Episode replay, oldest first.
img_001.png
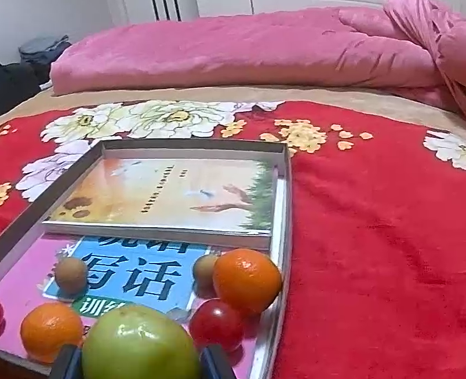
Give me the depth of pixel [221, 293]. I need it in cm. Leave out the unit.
20.8
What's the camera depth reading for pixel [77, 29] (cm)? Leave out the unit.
263.3
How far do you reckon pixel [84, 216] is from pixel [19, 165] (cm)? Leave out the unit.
20.8
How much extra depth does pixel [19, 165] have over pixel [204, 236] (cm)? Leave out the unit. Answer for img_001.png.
14.6
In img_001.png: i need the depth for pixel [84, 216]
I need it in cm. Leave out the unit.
30.0
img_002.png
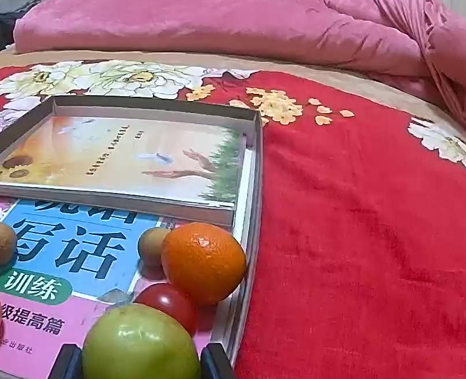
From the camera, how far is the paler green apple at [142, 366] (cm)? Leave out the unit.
8.9
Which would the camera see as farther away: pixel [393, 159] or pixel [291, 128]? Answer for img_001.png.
pixel [291, 128]
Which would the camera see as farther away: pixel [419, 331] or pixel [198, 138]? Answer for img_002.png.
pixel [198, 138]
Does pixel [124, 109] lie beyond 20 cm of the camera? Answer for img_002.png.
Yes.
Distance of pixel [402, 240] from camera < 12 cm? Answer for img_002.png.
No.
